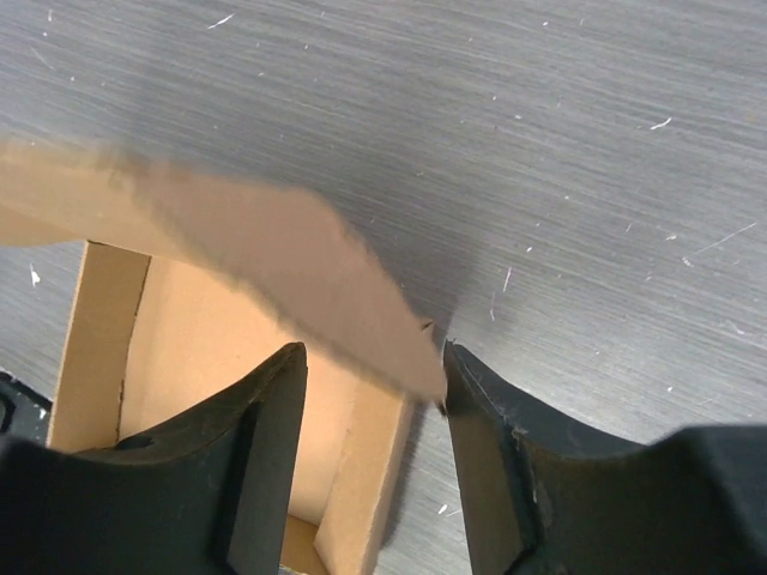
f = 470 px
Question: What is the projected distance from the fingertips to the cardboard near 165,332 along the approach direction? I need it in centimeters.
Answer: 14.5 centimeters

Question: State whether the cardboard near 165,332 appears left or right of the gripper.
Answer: left

